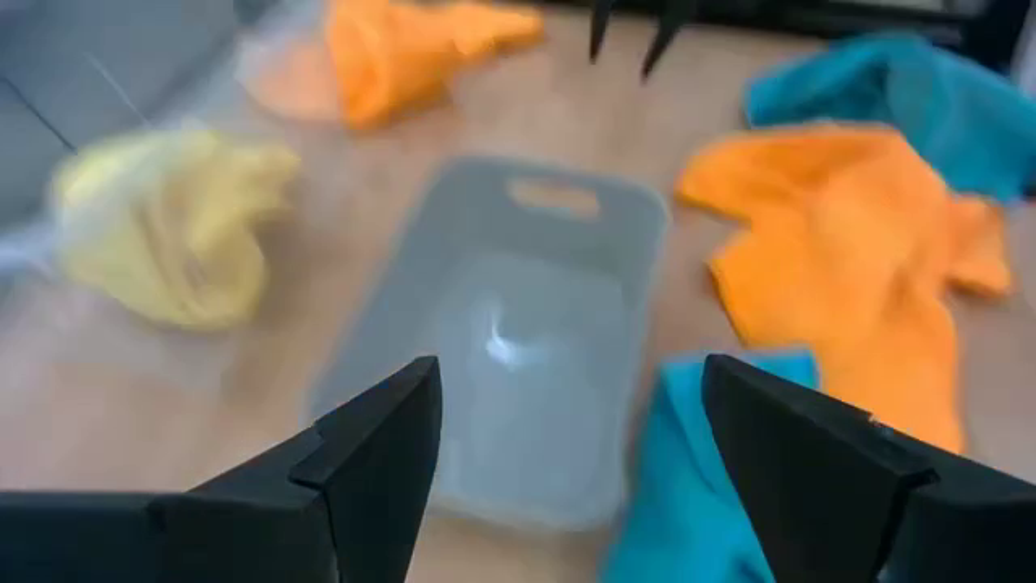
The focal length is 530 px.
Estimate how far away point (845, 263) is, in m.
0.325
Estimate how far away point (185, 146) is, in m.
0.301
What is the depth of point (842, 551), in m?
0.067
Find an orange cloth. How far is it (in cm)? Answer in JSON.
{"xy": [847, 256], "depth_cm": 32.7}
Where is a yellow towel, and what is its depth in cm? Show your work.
Pixel: (167, 253)
Opposite edges: (148, 316), (184, 134)
Size in the image = √((184 − 148)² + (316 − 134)²) = 186 px
True size ≈ 11.2 cm
Distance = focal length × true size / size in the image = 530 × 11.2 / 186 = 31.9 cm
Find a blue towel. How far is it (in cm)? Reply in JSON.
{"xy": [685, 541], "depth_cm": 23.0}
